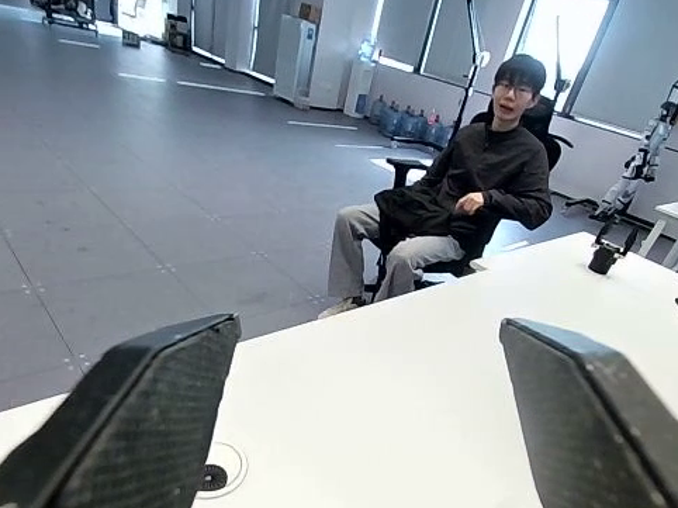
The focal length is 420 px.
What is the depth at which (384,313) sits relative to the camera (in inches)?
24.96

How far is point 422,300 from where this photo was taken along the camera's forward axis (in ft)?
2.290

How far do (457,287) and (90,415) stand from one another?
76.0cm

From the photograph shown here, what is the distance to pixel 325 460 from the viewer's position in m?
0.379

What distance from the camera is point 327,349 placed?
526mm

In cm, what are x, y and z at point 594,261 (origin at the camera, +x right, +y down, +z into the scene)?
(65.6, 1.6, 104.5)

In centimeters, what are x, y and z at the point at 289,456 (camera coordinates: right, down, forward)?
(-4.6, 18.5, 37.6)

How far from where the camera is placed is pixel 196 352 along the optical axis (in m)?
0.083

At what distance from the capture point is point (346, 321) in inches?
23.30

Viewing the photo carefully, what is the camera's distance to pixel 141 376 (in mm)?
67

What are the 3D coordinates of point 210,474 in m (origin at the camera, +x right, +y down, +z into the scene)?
(-0.107, 0.184, 0.347)

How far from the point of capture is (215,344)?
92 millimetres

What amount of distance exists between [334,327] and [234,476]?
255 mm

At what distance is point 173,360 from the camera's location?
2.92 inches
